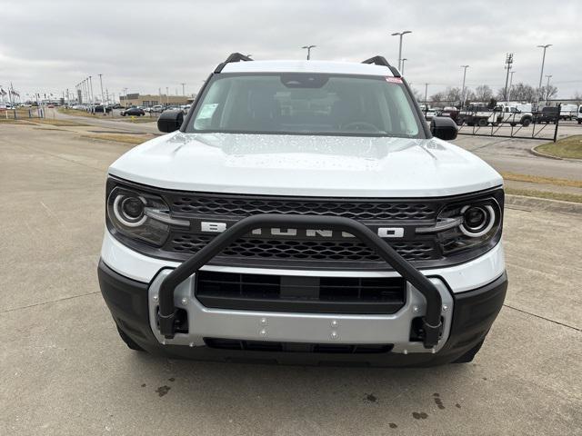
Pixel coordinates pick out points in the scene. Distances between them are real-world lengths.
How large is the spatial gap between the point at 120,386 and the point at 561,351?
2.76 m

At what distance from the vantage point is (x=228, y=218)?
1989mm

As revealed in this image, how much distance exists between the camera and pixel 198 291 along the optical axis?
2014 mm

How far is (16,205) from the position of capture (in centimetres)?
673

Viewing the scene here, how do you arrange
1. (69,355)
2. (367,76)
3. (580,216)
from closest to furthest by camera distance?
(69,355), (367,76), (580,216)

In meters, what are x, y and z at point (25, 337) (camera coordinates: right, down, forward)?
(-1.78, 0.80, 3.08)

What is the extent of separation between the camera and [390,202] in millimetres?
1971

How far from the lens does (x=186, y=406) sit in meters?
2.43

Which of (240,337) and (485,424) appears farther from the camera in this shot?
(485,424)

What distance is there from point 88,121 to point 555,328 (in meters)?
49.3

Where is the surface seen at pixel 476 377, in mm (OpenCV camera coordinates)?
(1099, 948, 2740)

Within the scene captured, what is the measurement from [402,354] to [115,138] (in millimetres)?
18744

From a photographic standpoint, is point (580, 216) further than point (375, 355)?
Yes

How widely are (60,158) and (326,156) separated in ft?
39.6

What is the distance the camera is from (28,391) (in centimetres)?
254

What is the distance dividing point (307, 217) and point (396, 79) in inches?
91.3

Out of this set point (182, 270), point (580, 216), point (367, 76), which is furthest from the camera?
point (580, 216)

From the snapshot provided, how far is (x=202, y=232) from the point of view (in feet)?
6.63

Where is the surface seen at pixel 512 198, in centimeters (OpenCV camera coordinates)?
(352, -31, 734)

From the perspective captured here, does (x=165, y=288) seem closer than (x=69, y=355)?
Yes

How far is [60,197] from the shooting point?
733cm

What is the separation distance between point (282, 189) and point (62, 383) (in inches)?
69.7

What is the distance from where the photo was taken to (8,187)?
817 centimetres
